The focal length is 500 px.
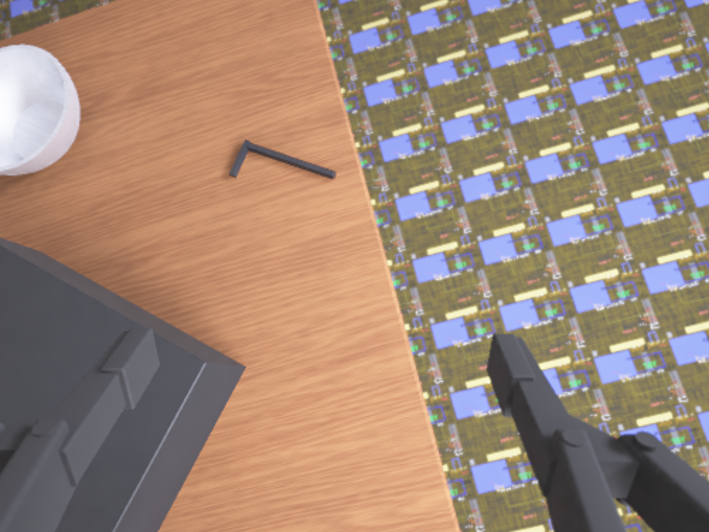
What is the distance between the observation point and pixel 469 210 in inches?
45.47

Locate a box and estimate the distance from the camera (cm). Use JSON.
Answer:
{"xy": [21, 367], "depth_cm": 27.1}

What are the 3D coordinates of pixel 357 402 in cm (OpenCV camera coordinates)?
(0.2, 8.2, 30.0)

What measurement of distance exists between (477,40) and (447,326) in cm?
70.0

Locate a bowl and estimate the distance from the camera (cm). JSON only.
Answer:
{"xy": [13, 112], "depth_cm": 37.8}

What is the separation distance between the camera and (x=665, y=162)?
111.7 centimetres

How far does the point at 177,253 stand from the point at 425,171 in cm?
92.2

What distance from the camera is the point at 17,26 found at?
1.470 meters

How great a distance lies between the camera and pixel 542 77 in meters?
1.204

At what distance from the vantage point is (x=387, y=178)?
47.28 inches

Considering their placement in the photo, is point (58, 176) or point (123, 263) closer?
point (123, 263)

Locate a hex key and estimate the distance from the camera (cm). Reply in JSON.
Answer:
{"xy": [278, 157], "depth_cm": 34.0}

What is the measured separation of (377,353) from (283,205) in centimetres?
11.5

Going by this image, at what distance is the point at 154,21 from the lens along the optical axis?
1.268 feet

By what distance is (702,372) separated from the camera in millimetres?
1008

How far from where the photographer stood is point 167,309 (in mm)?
331

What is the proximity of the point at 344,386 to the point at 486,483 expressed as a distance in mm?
850

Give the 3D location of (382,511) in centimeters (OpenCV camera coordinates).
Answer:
(1.6, 14.1, 28.4)
